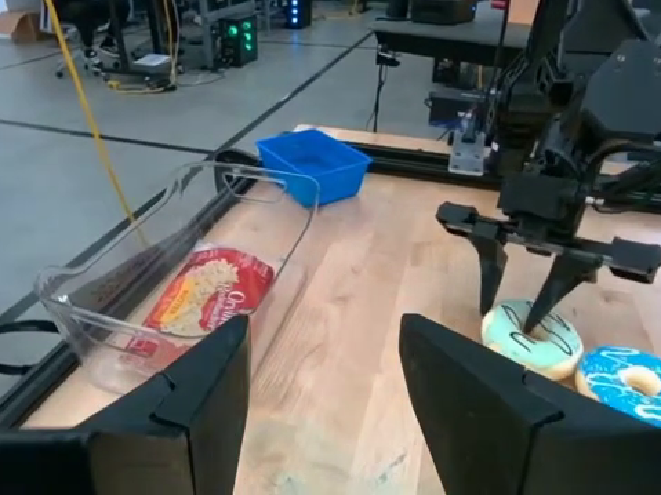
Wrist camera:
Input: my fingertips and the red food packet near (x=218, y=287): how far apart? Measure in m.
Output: Approximately 0.352 m
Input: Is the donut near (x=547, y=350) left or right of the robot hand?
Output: Right
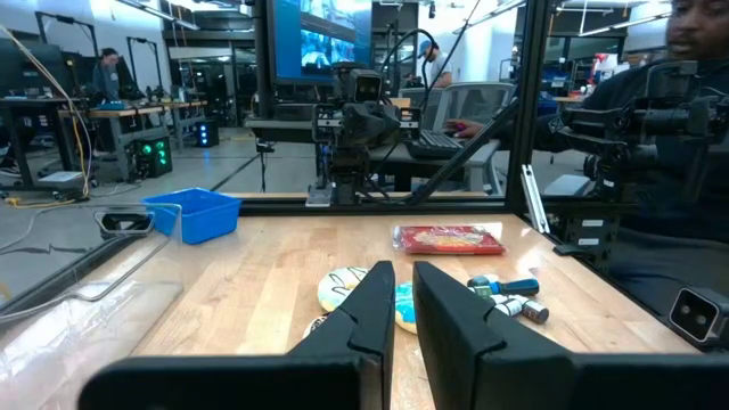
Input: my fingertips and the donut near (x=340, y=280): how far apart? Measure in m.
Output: Approximately 0.361 m
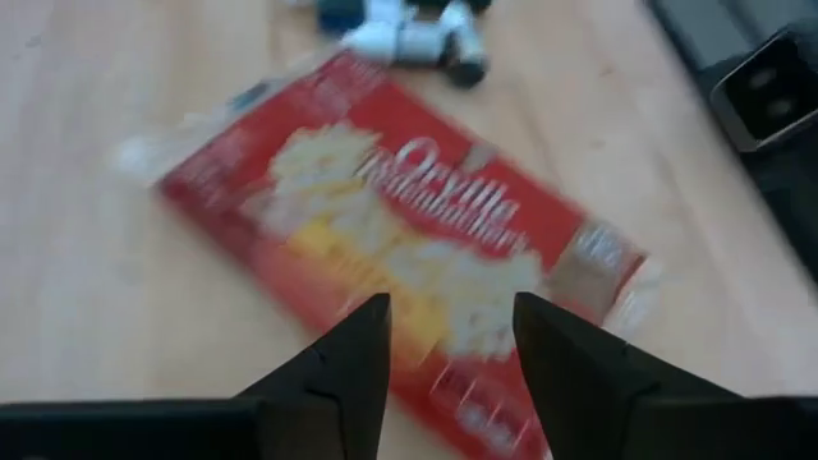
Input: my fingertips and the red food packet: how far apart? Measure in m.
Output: Approximately 0.060 m
